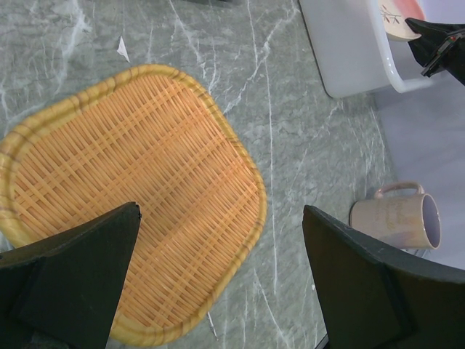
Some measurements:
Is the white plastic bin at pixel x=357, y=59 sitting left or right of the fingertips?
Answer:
Right, judging by the image.
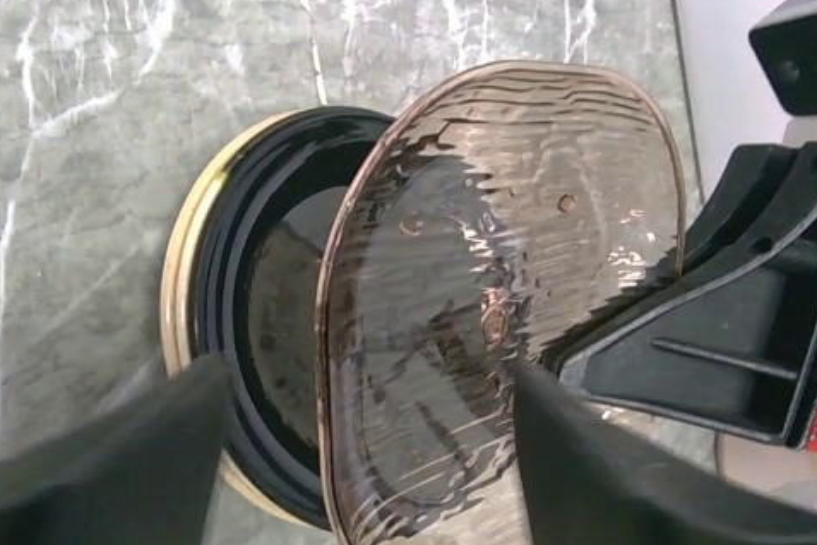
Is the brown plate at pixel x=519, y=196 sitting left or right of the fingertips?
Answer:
Right, judging by the image.
